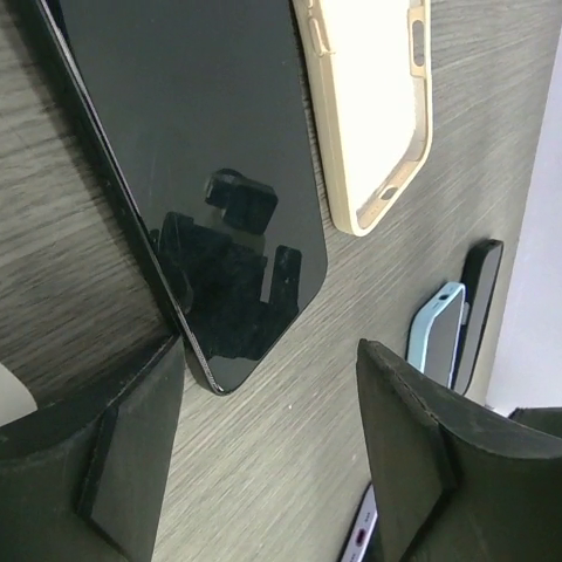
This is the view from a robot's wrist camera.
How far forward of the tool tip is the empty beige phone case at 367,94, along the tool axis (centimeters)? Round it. ~9 centimeters
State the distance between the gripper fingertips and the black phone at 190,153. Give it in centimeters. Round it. ~6 centimeters
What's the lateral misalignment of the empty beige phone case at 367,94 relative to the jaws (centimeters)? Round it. 4 centimeters right
